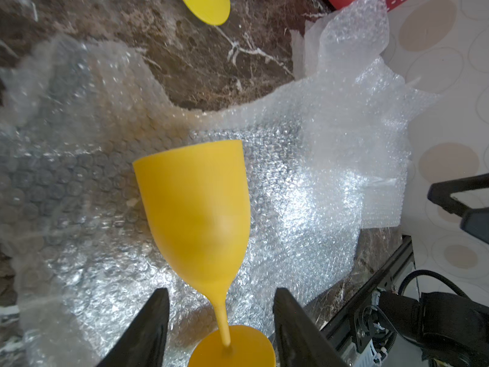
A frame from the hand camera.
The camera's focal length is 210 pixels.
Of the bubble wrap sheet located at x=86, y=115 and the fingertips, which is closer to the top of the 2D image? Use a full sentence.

The bubble wrap sheet located at x=86, y=115 is closer to the top edge than the fingertips.

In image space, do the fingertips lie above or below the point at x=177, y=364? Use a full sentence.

In the photo, the fingertips are above the point at x=177, y=364.

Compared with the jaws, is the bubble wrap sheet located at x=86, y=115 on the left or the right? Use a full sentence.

For alignment with the bubble wrap sheet located at x=86, y=115, the direction of travel is left.

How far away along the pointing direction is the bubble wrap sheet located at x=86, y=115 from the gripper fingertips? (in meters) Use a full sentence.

The approach-axis offset between the TCP and the bubble wrap sheet located at x=86, y=115 is 0.103 m.

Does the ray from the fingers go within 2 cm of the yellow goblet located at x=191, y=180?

No.

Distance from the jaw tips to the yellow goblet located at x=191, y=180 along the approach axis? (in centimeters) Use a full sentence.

Measured along the approach axis, the fingertips are short of the yellow goblet located at x=191, y=180 by 4.6 cm.

